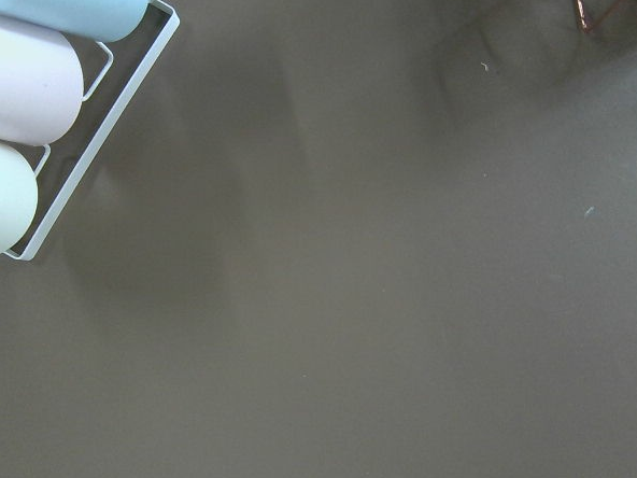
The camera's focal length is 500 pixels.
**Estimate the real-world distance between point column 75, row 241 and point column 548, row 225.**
around 35.4 cm

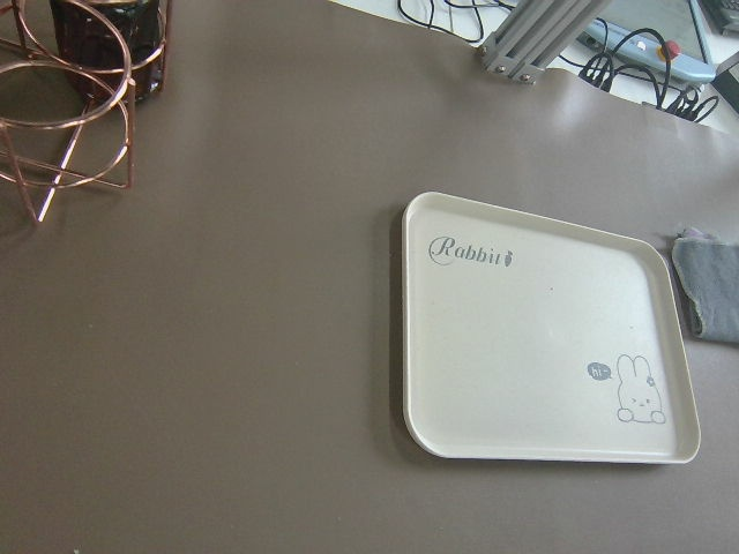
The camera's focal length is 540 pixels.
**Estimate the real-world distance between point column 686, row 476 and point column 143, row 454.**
around 46.3 cm

